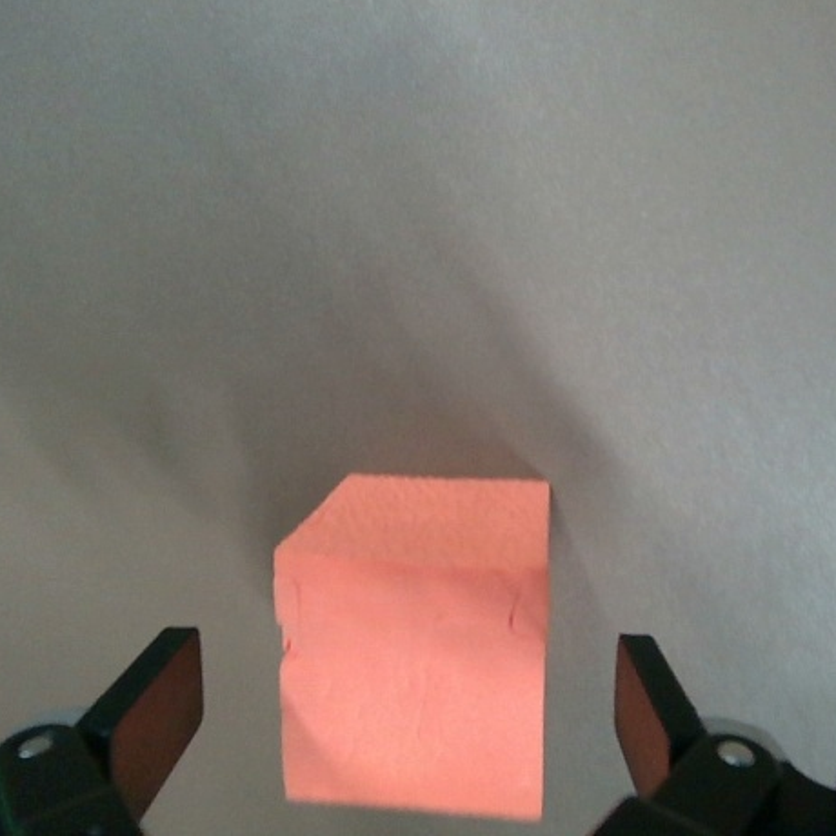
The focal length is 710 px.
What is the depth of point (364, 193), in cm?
19.0
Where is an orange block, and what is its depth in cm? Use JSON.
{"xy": [415, 580], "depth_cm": 14.6}
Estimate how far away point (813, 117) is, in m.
0.173
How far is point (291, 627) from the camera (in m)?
0.151
